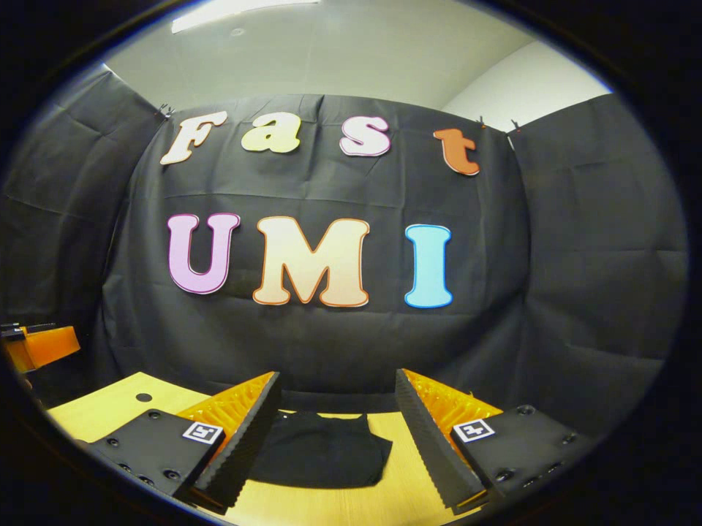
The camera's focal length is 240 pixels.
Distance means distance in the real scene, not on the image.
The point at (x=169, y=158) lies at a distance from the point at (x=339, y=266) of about 33.1 in.
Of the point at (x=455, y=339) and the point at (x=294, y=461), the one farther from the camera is the point at (x=455, y=339).
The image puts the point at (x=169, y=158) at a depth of 26.3 in.
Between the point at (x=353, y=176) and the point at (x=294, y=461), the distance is 36.0 in.
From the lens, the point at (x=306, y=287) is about 27.7 in away.
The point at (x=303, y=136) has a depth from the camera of 30.0 in.
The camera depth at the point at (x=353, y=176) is 30.2 in.
